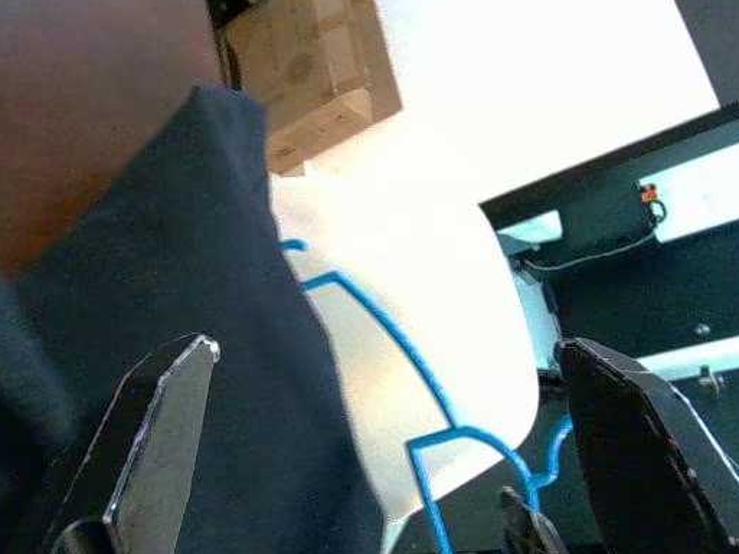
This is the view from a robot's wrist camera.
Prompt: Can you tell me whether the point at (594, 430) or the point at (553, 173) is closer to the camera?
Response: point at (594, 430)

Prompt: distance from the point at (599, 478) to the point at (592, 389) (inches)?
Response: 0.6

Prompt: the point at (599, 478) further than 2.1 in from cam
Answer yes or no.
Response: Yes.

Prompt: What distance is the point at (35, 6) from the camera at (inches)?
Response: 10.6

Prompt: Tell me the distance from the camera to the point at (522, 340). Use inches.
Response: 20.7

